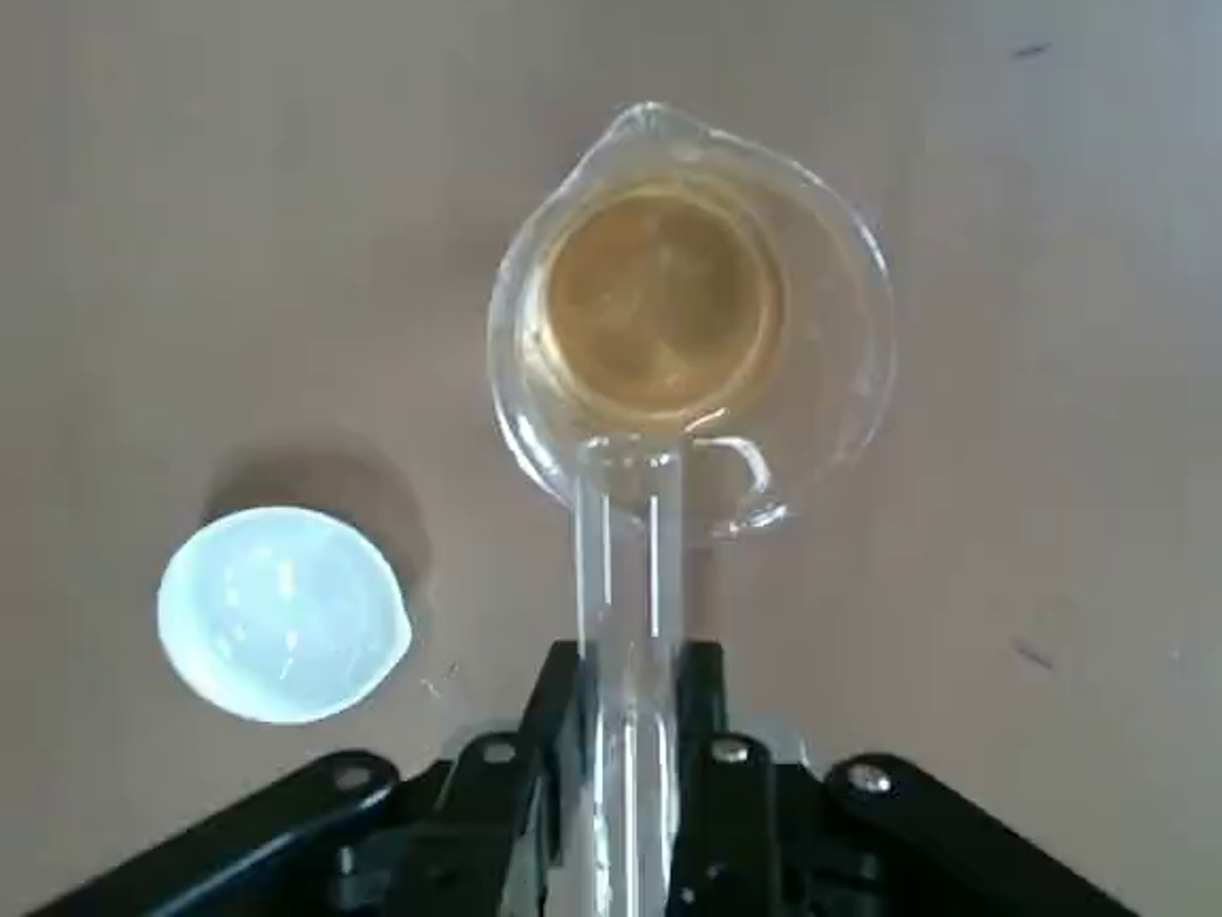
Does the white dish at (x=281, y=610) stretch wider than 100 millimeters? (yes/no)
No.
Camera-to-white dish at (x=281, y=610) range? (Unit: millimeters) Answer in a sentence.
It's about 236 millimeters away.
